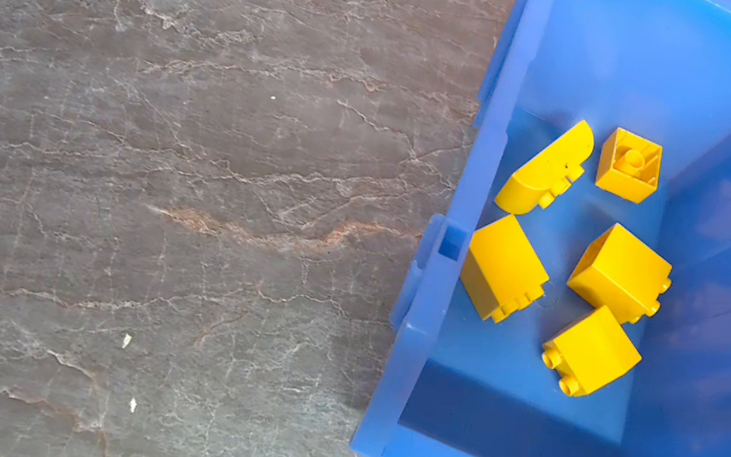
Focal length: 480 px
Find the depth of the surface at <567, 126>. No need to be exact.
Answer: Around 12 in
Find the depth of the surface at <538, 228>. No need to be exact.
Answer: Around 11 in
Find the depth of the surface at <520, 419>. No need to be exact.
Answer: Around 9 in
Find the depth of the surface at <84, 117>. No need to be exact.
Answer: Around 12 in
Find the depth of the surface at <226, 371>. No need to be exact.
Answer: Around 10 in
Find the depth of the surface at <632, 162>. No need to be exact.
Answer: Around 11 in
